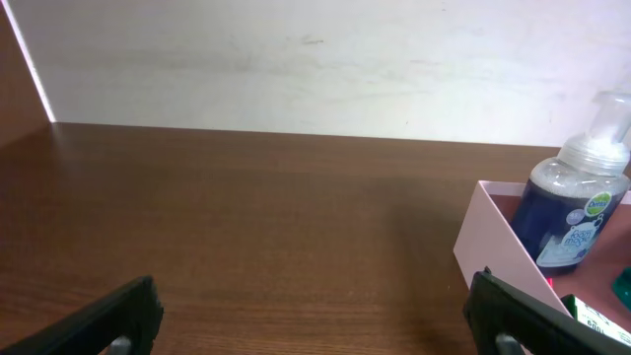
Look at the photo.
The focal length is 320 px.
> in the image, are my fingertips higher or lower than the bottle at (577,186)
lower
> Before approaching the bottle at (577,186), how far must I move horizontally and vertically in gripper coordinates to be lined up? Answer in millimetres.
208 millimetres to the right, 45 millimetres down
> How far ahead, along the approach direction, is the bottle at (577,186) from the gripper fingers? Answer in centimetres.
15.4 centimetres
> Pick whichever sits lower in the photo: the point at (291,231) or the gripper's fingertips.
the gripper's fingertips
